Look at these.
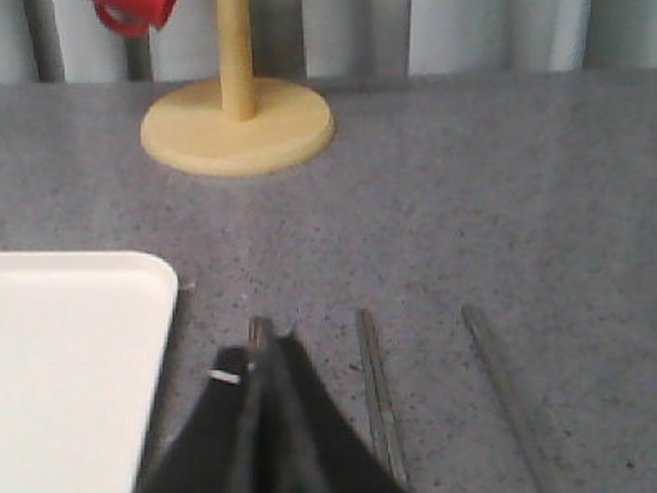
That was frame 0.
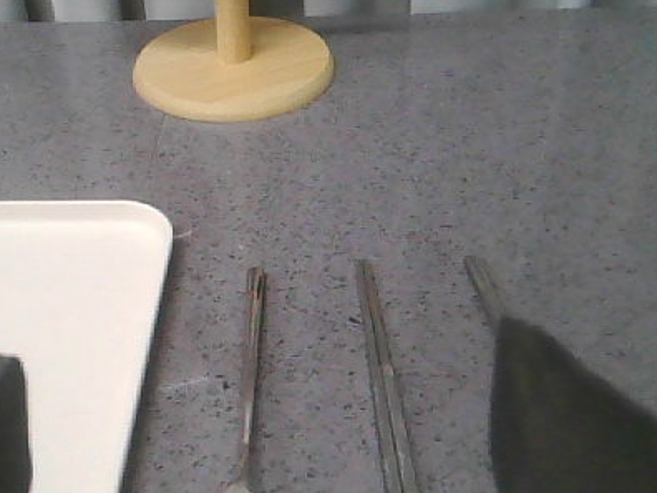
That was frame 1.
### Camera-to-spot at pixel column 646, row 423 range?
Approx. 94 millimetres

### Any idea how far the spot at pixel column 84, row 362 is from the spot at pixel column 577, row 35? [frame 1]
Approx. 456 millimetres

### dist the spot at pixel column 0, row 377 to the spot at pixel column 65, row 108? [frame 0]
Approx. 313 millimetres

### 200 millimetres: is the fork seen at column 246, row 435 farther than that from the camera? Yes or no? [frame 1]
Yes

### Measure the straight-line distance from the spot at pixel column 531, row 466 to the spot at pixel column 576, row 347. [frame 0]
Approx. 83 millimetres

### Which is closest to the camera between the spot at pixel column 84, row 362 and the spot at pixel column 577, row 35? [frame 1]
The spot at pixel column 84, row 362

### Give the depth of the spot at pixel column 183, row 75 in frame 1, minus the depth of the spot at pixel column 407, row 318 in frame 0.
120 millimetres

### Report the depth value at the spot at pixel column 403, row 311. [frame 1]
Approx. 407 millimetres

